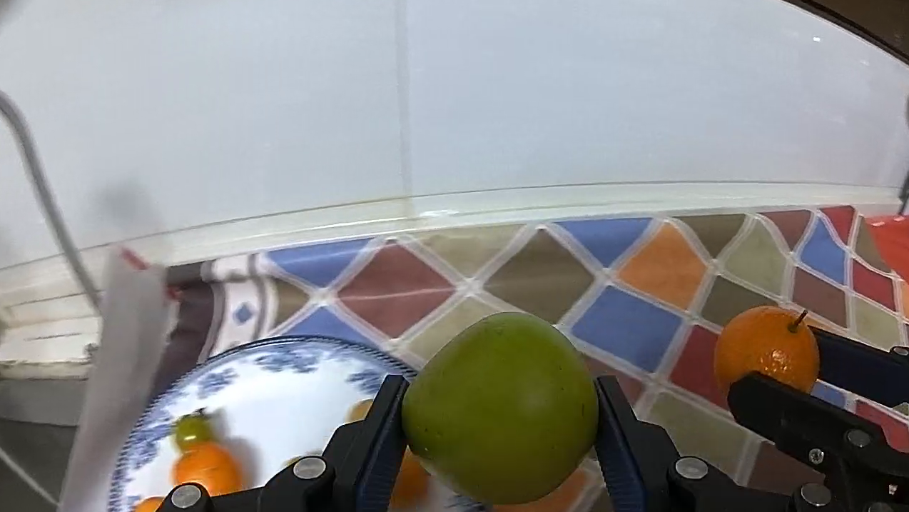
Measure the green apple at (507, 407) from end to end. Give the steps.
Actual size ≈ 4.8 cm
Opposite edges: (444, 481), (568, 339)
Size in pixels = sqrt((568 - 444)^2 + (481 - 339)^2) = 189 px
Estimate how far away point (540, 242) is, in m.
0.325
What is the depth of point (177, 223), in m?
0.273
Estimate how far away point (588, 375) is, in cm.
11.3
